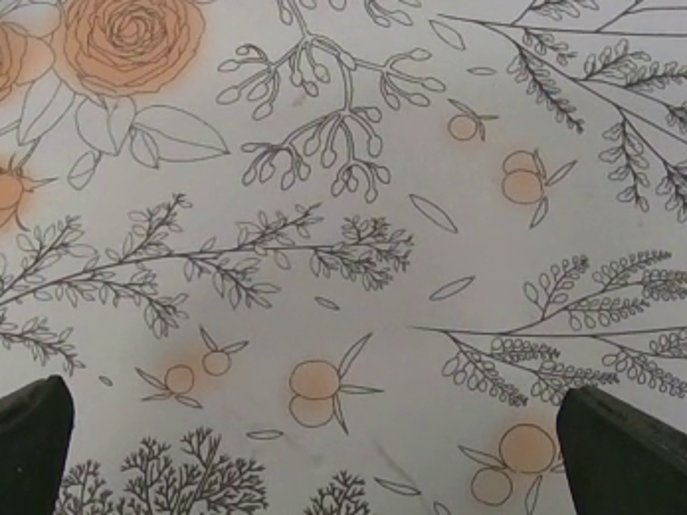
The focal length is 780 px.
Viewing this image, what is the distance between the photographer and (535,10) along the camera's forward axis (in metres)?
0.20

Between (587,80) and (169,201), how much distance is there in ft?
0.34

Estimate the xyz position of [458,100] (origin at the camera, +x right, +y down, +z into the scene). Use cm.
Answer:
(2.8, -3.8, 19.2)

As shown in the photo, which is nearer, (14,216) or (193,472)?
(193,472)

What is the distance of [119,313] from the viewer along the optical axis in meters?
0.18

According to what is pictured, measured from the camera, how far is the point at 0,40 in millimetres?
204

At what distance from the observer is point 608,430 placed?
0.410ft

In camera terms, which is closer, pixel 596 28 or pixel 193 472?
pixel 193 472

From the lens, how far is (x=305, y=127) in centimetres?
19.2

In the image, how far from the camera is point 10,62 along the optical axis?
7.96 inches

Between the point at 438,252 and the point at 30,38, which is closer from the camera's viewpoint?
the point at 438,252

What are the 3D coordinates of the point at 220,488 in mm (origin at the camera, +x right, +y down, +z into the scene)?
(-27, 50, 165)

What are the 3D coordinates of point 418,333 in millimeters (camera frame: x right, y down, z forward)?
(17, 17, 174)

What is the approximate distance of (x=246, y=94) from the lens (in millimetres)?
196

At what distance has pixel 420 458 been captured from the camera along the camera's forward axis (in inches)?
6.50

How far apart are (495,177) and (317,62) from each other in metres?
0.05

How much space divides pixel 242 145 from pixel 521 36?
74 mm

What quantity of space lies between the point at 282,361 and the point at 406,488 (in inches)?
1.53

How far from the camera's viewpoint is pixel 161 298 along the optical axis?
0.589 ft

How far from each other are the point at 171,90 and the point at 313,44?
0.124 feet
